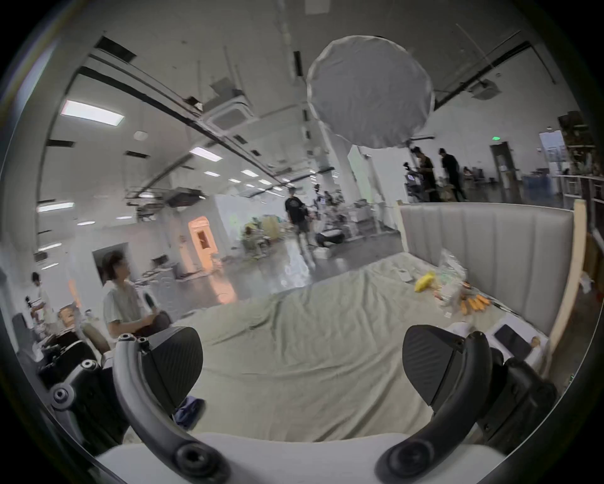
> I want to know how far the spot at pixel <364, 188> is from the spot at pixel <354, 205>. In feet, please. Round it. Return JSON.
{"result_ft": 2}
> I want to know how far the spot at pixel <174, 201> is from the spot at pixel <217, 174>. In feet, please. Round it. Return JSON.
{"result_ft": 8}
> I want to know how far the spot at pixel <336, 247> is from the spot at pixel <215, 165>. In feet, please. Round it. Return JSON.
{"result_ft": 23}
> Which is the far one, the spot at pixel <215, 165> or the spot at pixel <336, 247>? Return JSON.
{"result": "spot at pixel <215, 165>"}
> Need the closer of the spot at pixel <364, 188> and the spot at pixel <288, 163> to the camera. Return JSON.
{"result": "spot at pixel <364, 188>"}
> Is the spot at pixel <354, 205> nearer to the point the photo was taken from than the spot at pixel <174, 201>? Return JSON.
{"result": true}
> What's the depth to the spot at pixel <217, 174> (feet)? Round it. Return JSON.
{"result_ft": 25}
